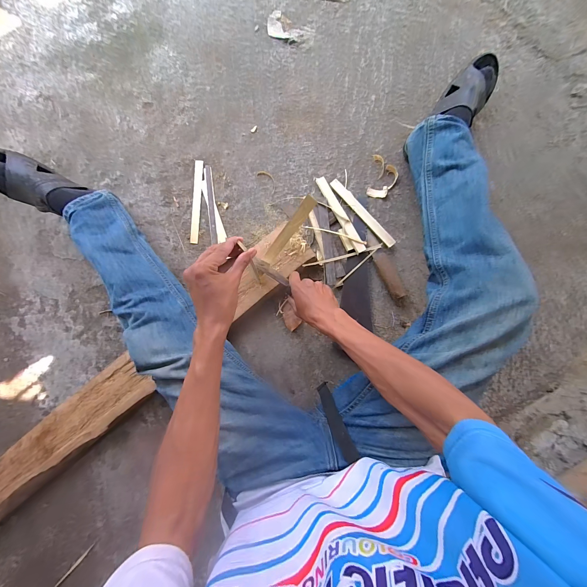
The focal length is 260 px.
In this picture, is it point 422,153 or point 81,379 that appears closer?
point 422,153

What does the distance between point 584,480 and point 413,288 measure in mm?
453

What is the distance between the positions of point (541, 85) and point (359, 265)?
2.110 feet

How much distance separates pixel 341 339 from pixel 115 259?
0.517 m

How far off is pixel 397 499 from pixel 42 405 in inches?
34.57

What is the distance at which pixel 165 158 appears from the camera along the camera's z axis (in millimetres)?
705

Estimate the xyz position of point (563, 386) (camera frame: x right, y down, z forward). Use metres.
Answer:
(0.641, 0.222, 0.606)

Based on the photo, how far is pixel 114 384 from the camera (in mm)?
627

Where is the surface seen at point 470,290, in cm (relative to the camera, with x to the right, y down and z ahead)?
(28.6, -0.5, 41.2)

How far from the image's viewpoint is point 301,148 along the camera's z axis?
0.687m

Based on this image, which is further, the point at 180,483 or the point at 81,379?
the point at 81,379

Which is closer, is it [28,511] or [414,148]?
[414,148]

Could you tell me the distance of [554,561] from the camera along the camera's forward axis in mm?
161

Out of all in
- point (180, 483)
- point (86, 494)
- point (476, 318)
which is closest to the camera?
point (180, 483)

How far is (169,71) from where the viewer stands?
0.715 m

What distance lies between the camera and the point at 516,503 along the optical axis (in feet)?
0.639

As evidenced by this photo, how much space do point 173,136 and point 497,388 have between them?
42.27 inches

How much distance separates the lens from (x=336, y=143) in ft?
2.228

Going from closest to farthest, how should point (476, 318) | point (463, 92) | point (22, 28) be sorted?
point (476, 318) < point (463, 92) < point (22, 28)

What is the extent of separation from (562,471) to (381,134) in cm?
82.8

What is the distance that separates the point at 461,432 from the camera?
261 mm

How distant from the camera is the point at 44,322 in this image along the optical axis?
2.307 ft

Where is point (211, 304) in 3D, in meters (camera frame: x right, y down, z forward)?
(-0.114, 0.016, 0.355)
